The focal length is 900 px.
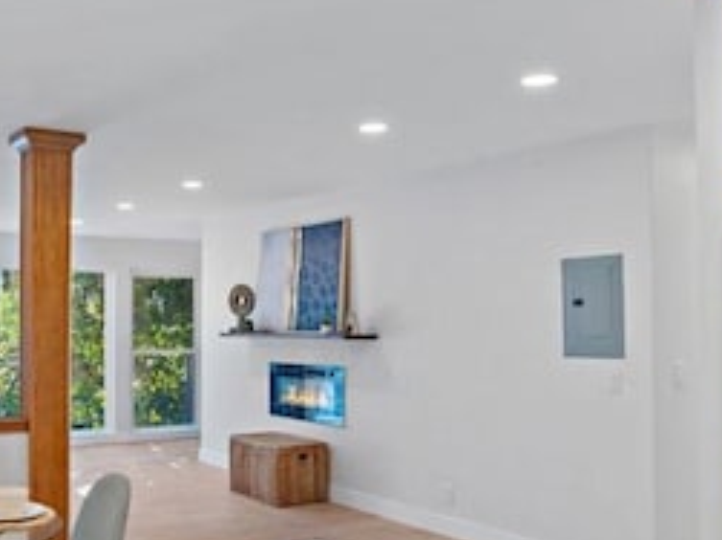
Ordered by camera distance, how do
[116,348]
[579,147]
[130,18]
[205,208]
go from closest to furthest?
[130,18] → [579,147] → [205,208] → [116,348]

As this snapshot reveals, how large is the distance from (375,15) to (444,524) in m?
3.87

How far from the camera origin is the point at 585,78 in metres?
3.80

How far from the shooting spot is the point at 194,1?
2.69m

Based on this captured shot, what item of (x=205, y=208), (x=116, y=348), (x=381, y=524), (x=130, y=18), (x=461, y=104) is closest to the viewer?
(x=130, y=18)

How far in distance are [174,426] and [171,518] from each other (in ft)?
13.5

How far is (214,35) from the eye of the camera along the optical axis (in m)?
3.02

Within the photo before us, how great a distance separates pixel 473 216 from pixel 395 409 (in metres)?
1.46

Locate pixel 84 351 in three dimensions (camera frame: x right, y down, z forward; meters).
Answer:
(-3.03, 0.90, 9.46)

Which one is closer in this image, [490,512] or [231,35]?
[231,35]

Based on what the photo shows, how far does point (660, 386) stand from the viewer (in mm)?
4820

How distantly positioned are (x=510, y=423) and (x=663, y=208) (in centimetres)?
151

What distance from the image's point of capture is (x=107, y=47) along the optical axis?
10.1ft

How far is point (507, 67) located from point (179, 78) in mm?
1253

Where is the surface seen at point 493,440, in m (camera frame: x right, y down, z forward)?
(0.75, 1.03, 5.61)

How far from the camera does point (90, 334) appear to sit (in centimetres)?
952

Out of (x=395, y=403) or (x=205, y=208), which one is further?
(x=205, y=208)

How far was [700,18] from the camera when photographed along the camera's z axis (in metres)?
2.68

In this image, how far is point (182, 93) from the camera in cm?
374

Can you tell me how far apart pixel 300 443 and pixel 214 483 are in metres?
1.05

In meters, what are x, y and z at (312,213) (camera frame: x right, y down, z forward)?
(-0.42, -0.43, 7.09)

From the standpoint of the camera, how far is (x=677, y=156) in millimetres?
4902

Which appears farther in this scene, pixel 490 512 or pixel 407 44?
pixel 490 512
